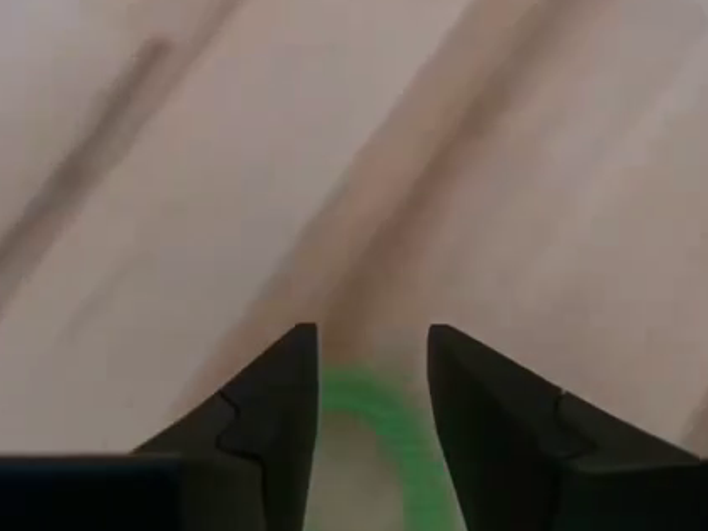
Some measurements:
> What's the camera's distance to point (702, 194)?
Approx. 125 millimeters.
> Depth to point (626, 415), please.
Approx. 122 millimeters.
> How far are point (477, 98) and point (400, 376) from each other?
Approx. 64 millimeters.
